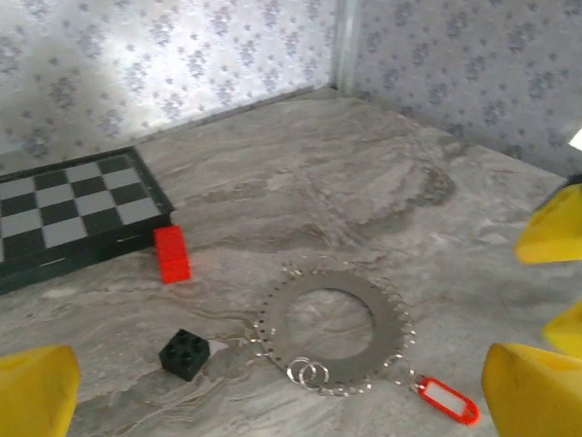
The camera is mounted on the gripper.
What's the forward offset of the tiny black cube from the fingertips along the tool axis in millimetres? About 184 mm, forward only.
Sideways, where's the tiny black cube compared to the fingertips in millimetres? Should be 78 mm left.
